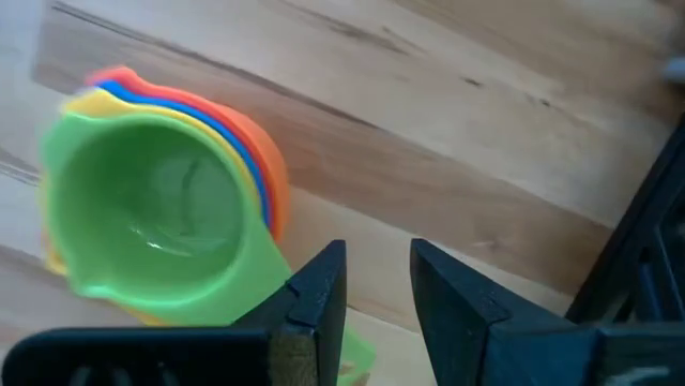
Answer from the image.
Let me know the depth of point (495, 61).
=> Close to 16.9 centimetres.
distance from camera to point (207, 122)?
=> I'd say 11.6 centimetres.
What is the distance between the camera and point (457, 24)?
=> About 16.5 centimetres from the camera.
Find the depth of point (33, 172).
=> Its depth is about 17.5 centimetres.
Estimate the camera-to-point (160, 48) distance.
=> 16.4 centimetres from the camera.
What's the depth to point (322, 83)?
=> Approximately 16.9 centimetres.
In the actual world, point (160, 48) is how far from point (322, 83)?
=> Looks like 7.9 centimetres.
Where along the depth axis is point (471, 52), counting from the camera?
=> Approximately 16.8 centimetres.
